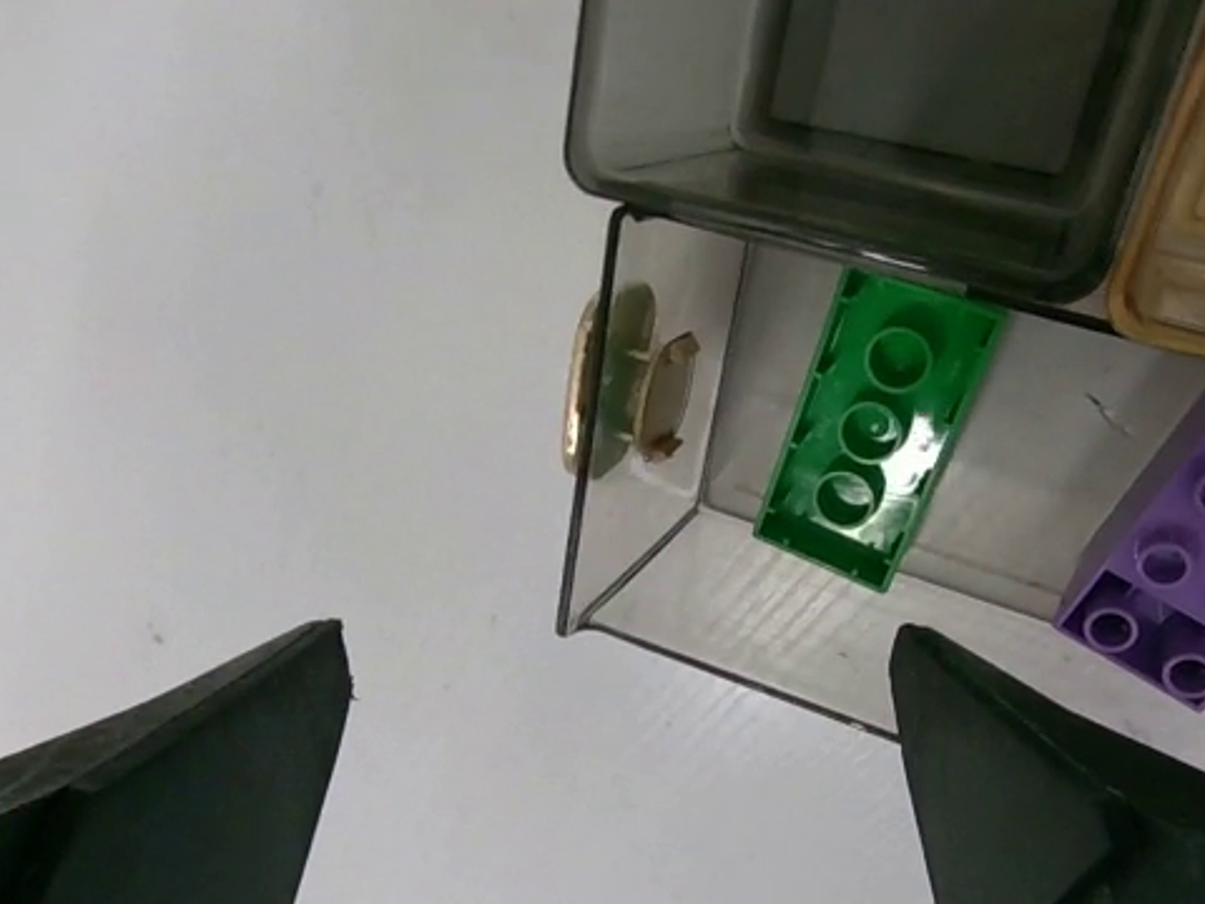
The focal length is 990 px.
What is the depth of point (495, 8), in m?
0.22
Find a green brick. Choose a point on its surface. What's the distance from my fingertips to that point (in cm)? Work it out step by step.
Where the fingertips would meet: at (616, 652), depth: about 14.9 cm
Green brick: at (902, 355), depth: about 19.2 cm
Forward = object depth - fingertip depth = 19.2 - 14.9 = 4.3 cm
Right of the fingertips: about 5.4 cm
Down from the fingertips: about -5.2 cm
Total distance = sqrt(forward^2 + right^2 + down^2) = sqrt(4.3^2 + 5.4^2 + (-5.2)^2) = 8.6 cm
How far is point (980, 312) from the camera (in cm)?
18.2
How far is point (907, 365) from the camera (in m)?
0.19
